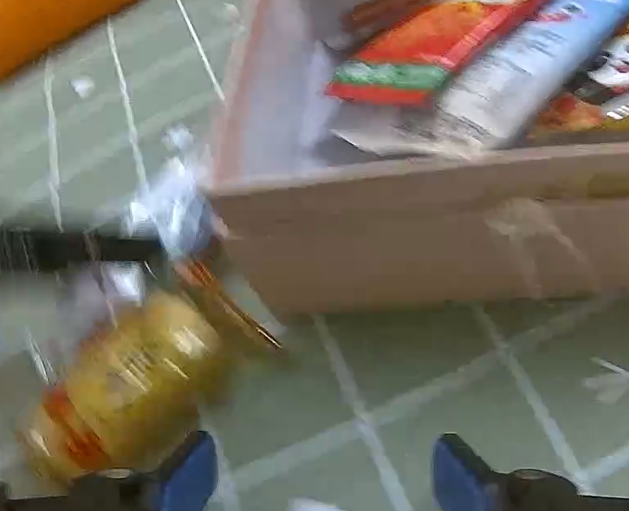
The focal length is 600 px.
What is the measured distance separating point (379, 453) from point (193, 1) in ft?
1.030

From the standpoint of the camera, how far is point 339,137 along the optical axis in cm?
25.6

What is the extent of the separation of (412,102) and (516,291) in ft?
0.242

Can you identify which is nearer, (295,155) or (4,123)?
(295,155)

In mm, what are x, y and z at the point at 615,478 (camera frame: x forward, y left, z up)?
(152, -88, -63)

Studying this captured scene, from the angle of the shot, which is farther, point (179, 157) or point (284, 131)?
point (179, 157)

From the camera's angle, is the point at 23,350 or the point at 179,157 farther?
the point at 179,157

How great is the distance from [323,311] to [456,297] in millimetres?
47

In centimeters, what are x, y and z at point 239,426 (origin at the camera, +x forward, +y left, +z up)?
(19.9, 2.6, -5.7)

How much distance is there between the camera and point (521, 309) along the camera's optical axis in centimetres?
19.2

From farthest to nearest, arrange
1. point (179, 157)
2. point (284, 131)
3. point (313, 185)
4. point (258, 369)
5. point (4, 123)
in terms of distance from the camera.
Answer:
1. point (4, 123)
2. point (179, 157)
3. point (284, 131)
4. point (258, 369)
5. point (313, 185)

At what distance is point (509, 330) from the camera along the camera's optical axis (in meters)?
0.189

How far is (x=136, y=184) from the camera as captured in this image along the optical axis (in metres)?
0.283

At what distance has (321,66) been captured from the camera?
0.288 metres

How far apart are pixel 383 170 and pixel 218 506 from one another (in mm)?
118

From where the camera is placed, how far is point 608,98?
0.197 meters

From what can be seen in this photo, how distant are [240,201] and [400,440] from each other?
87 mm

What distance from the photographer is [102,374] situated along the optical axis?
0.615 feet

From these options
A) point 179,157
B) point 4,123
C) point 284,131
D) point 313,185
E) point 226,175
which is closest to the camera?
point 313,185

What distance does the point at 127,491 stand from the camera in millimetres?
89

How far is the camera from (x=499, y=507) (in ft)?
0.284

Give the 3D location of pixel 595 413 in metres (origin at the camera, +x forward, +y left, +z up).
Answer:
(0.165, -0.085, -0.046)

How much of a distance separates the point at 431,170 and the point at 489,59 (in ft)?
0.274
